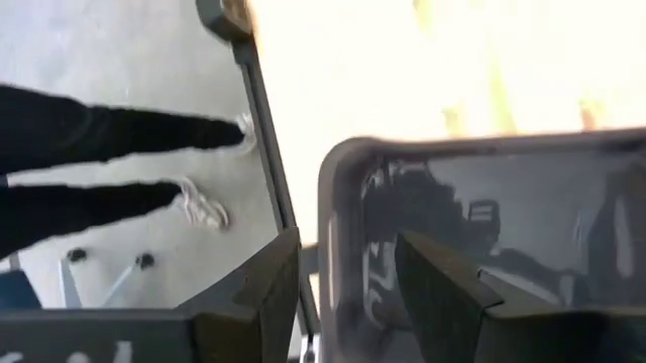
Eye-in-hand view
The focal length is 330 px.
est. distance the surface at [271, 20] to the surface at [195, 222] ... 3.4ft
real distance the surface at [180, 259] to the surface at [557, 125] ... 4.3ft
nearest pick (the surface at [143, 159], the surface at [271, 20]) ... the surface at [271, 20]
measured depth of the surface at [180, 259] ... 4.2ft
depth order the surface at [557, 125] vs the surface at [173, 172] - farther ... the surface at [173, 172]
